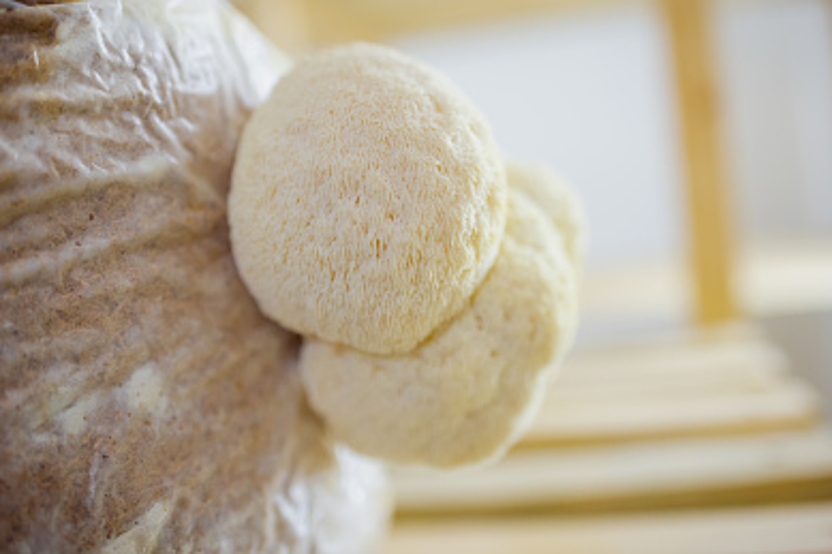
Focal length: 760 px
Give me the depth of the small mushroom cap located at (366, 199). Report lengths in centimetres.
23.2 cm, roughly.
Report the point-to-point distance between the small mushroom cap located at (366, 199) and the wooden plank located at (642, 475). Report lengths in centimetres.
approx 23.8 cm
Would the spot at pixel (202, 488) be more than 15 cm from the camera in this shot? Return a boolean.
true
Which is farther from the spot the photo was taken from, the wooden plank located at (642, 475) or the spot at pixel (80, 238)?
The wooden plank located at (642, 475) lies farther out.
